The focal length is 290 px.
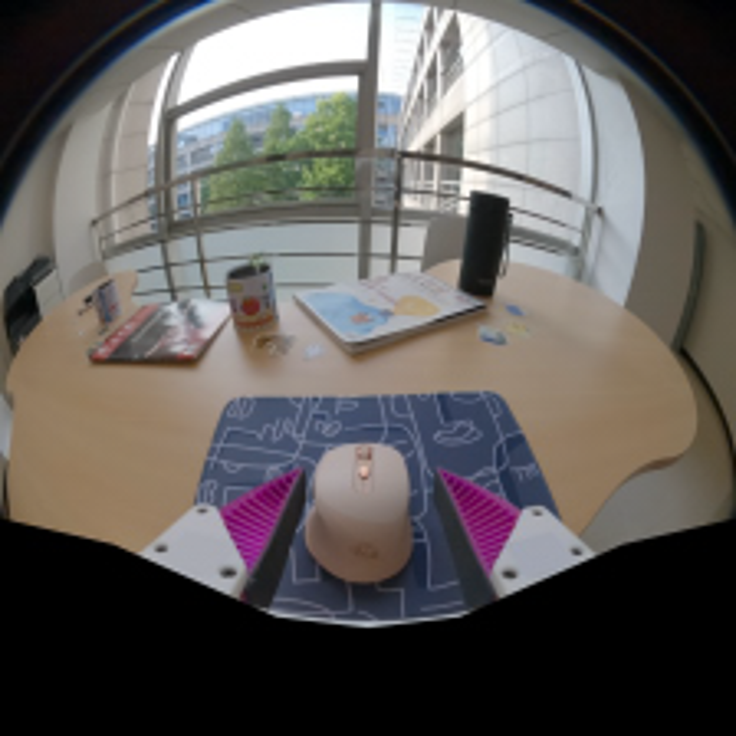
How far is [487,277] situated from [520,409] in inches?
12.98

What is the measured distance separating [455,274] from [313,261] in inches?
50.95

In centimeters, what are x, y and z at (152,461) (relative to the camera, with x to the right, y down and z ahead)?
(-20.9, 9.2, 20.7)

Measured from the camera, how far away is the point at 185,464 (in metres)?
0.212

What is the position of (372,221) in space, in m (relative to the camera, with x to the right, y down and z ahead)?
(0.026, -0.858, 1.552)

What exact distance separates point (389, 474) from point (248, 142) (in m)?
2.000

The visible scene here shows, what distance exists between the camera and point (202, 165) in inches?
52.16

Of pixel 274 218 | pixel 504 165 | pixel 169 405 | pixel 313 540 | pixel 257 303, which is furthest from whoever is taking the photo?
pixel 504 165

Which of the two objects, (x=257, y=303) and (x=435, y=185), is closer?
(x=257, y=303)

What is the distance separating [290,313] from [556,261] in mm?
2060

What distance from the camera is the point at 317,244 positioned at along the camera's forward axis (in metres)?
1.659

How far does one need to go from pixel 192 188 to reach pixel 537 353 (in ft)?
6.880

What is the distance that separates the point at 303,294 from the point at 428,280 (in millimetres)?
255

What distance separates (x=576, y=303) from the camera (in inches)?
23.21

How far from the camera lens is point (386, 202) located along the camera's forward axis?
1.476 metres

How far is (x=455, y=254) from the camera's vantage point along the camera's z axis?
3.792 feet

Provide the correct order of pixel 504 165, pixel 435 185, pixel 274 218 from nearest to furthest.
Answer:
pixel 435 185
pixel 274 218
pixel 504 165

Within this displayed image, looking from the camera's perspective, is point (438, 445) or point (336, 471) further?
point (438, 445)

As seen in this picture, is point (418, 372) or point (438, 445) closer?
point (438, 445)

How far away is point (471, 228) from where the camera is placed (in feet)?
1.591

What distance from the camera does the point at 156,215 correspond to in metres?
1.482

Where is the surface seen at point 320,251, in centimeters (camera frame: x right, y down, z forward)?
(-30.1, -72.2, 168.3)

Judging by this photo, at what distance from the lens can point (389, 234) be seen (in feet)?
5.215
